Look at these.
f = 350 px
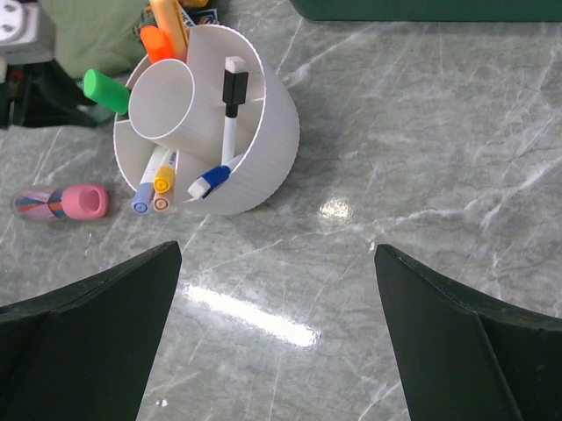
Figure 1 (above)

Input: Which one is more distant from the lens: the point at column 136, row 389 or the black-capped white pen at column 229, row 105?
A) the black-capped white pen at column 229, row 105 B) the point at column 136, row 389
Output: A)
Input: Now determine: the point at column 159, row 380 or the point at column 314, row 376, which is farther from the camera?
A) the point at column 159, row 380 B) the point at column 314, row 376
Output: A)
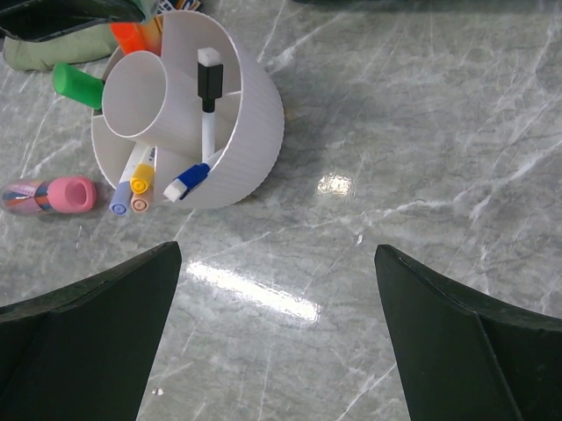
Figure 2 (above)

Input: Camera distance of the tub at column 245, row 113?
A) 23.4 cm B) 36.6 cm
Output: A)
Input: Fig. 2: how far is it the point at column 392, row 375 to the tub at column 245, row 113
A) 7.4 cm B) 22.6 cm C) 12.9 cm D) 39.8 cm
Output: B)
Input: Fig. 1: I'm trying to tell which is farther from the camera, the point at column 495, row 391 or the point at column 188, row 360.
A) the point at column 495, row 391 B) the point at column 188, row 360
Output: B)
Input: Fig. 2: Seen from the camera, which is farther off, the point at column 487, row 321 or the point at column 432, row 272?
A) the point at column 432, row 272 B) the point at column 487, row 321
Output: A)
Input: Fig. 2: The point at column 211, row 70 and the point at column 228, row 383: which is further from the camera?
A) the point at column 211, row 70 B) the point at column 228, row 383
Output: B)
